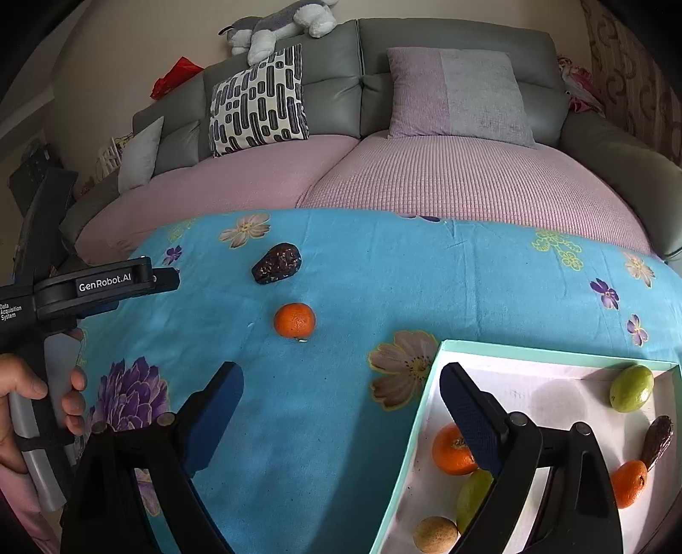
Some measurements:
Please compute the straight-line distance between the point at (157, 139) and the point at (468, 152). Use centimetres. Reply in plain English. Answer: 145.2 cm or so.
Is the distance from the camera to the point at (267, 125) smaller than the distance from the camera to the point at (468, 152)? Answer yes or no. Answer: No.
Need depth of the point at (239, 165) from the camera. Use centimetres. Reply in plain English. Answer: I'd say 62.8 cm.
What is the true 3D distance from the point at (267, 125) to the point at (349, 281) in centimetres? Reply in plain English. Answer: Roughly 70.6 cm.
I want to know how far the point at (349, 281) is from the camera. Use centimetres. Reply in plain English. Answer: Roughly 26.3 cm.
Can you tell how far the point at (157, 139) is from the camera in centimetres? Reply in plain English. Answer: Roughly 96.0 cm.
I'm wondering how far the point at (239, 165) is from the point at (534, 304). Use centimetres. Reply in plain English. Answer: Close to 73.2 cm.
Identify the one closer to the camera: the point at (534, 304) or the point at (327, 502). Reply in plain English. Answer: It's the point at (327, 502).
